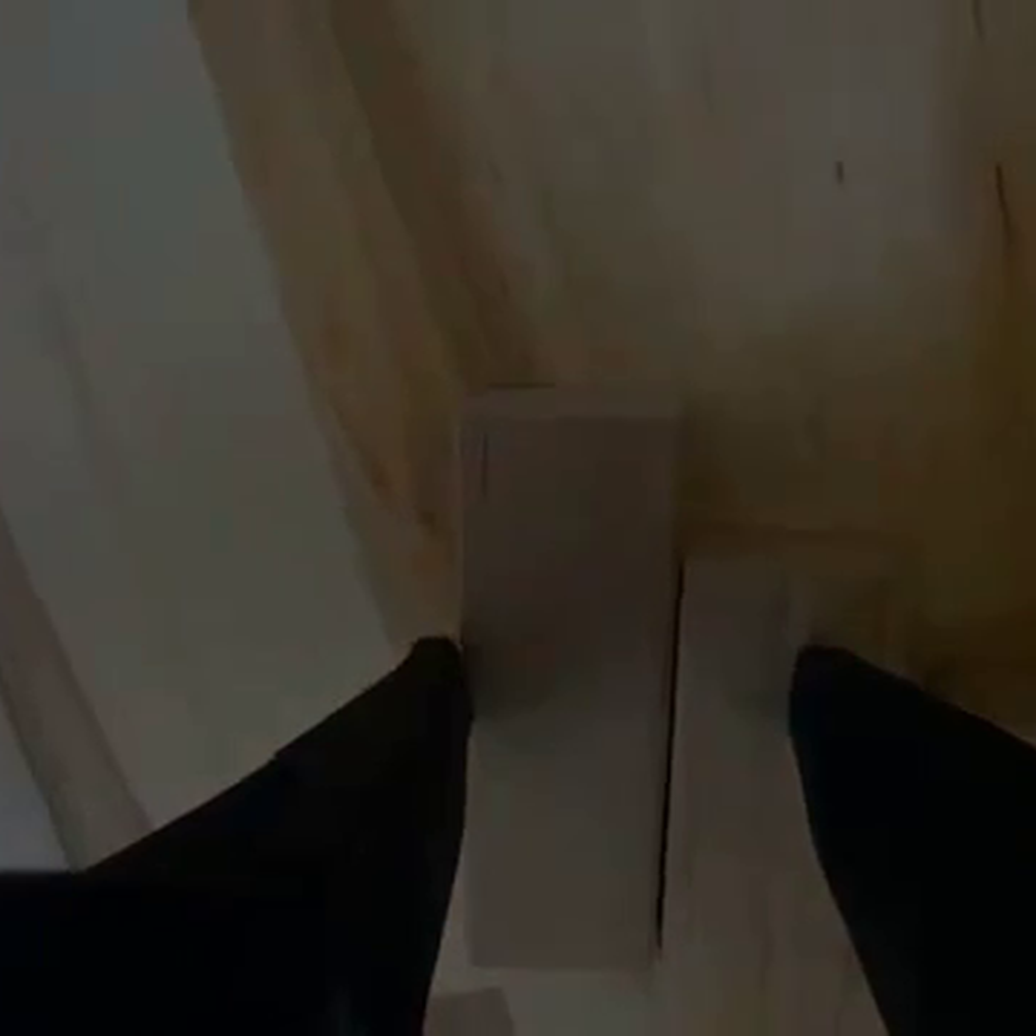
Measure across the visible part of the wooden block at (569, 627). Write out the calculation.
True size ≈ 6.9 cm
Endpoints: (569, 392), (569, 965)
Apparent size = 965 - 392 = 573 px
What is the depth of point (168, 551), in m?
0.111
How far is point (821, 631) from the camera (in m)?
0.104
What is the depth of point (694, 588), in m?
0.102
